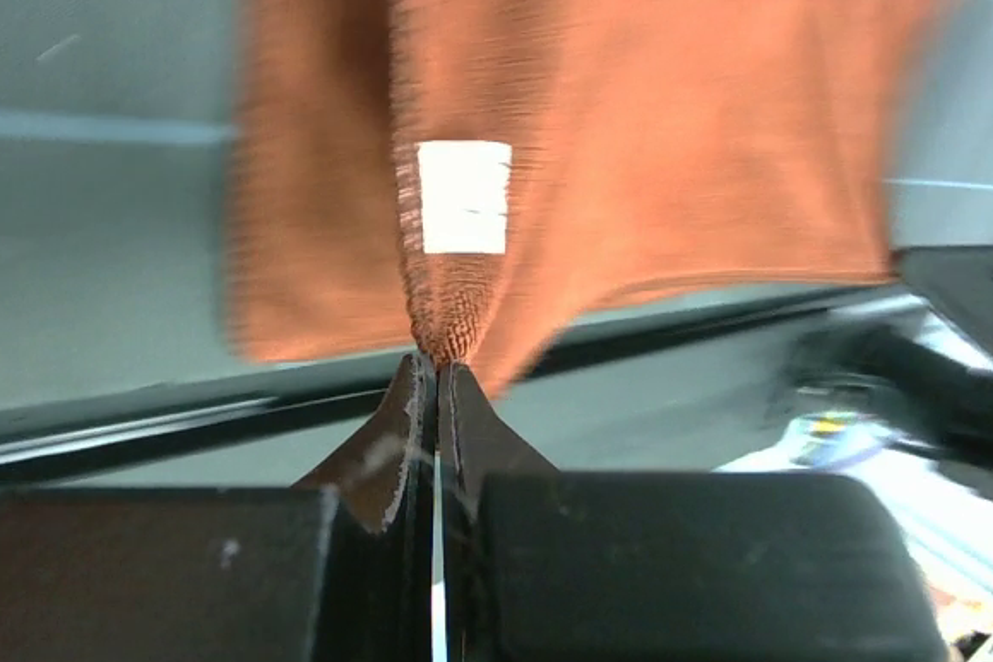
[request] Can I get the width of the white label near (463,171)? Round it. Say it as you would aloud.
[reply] two centimetres
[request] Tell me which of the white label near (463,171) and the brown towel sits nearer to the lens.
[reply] the white label
